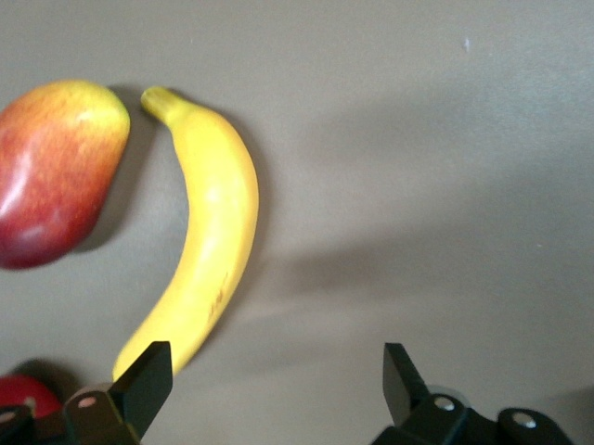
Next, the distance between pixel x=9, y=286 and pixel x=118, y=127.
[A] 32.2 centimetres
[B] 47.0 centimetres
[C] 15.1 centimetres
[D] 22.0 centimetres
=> [C]
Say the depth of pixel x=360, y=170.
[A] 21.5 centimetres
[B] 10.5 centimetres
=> [A]
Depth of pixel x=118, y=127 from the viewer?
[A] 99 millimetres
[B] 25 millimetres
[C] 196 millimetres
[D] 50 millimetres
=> [C]
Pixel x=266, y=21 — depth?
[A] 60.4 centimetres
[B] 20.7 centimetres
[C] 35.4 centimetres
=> [B]
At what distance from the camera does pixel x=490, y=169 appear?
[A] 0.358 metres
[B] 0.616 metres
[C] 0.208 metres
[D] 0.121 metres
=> [C]
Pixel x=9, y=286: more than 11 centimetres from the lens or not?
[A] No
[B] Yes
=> [B]
